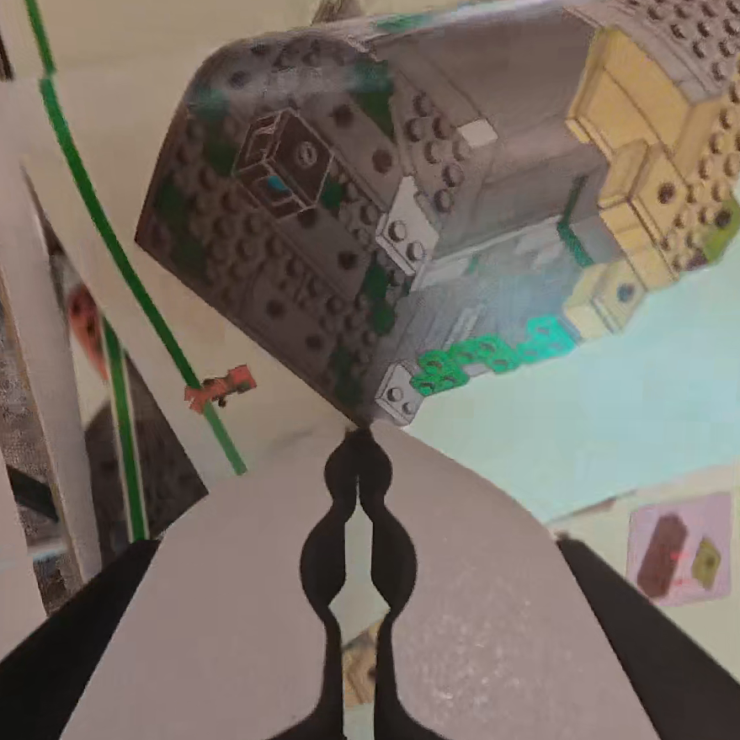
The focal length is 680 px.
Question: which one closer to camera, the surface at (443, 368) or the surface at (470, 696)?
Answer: surface at (470, 696)

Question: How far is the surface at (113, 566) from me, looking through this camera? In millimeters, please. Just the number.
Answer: 87

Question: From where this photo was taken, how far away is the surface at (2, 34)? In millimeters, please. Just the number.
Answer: 157

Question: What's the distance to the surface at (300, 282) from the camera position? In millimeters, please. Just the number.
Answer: 137

